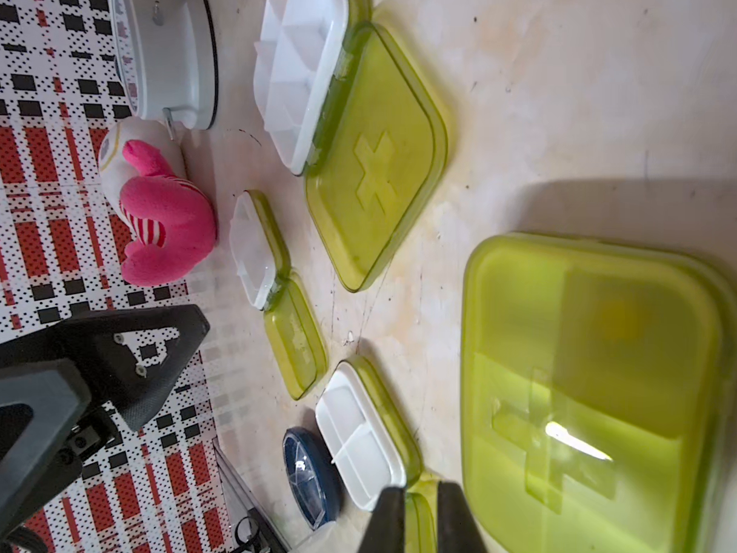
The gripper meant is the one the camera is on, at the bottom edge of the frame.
> Say whether the arm needs to shift left or right to align with the green lid at pixel (603,348).
(A) left
(B) right
(B) right
> camera image wise should i go up or down to be aiming at the green lid at pixel (603,348)
(A) down
(B) up
(B) up
